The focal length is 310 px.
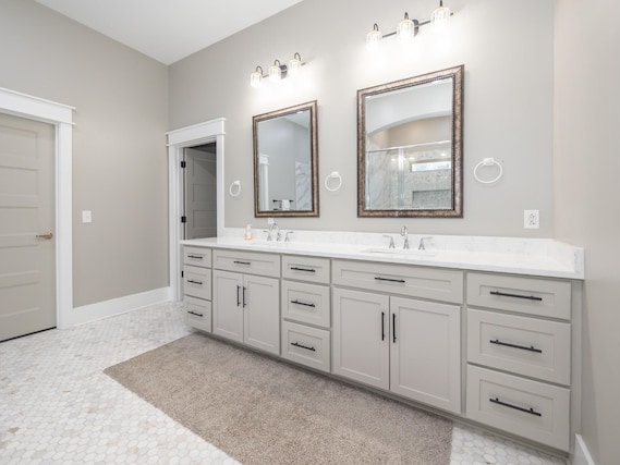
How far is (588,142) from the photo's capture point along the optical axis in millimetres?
1283

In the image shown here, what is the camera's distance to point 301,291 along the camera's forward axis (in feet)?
6.87

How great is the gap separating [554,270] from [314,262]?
1.21m

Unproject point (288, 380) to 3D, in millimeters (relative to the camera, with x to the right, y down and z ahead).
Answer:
(-149, 984, 2050)

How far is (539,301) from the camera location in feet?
4.65

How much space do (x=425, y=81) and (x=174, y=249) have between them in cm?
322

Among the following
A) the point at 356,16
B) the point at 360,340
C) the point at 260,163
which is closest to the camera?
the point at 360,340

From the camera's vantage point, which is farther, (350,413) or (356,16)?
(356,16)

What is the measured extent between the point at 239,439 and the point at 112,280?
8.36ft

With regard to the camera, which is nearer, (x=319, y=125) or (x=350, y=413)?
(x=350, y=413)

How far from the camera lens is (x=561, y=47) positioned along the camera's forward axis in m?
1.65

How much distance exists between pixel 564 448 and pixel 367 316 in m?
0.98

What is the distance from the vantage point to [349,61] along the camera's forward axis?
8.04ft

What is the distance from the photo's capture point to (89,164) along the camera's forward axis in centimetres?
304

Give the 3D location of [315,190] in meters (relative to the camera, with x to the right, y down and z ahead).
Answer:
(0.04, -0.36, 2.62)

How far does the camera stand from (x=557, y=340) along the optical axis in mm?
1386

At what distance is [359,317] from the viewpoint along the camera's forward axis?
1875mm

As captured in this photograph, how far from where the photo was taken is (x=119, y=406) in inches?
67.5

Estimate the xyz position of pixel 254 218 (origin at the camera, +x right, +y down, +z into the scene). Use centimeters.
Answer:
(-56, -14, 305)

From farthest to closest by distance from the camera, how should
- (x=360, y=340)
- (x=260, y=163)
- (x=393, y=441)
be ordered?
1. (x=260, y=163)
2. (x=360, y=340)
3. (x=393, y=441)

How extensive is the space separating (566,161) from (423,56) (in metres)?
1.15

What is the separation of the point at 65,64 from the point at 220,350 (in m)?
3.05

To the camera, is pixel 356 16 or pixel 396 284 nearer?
pixel 396 284
